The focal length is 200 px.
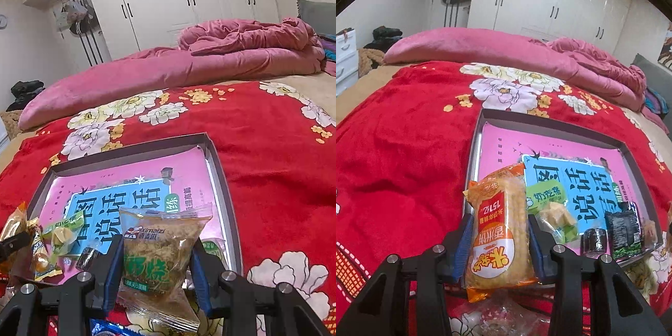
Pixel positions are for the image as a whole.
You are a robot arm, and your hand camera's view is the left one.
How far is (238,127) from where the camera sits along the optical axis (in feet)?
1.08

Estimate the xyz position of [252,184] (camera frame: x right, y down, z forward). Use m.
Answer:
(0.111, 0.019, 0.237)

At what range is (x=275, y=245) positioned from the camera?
0.555 ft

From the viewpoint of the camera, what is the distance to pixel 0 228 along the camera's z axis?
27.2 centimetres

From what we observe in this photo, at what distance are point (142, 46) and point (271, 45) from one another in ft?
6.68

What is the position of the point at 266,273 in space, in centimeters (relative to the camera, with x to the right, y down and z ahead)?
(9.6, 9.8, 14.9)

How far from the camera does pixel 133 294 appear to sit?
97mm

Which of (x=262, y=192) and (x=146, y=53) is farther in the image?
(x=146, y=53)

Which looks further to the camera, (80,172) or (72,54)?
(72,54)

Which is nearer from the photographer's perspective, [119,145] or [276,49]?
[119,145]

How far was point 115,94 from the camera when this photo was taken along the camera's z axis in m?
0.59

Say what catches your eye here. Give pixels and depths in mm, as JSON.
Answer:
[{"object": "pink quilt", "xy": [191, 62], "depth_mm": 589}]

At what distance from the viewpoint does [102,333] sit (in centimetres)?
12.3

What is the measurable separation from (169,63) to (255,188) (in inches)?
21.78

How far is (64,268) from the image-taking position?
0.651ft

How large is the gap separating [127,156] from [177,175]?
3.94 inches

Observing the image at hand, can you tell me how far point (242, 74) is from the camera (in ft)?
2.00

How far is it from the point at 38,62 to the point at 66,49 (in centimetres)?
82.3
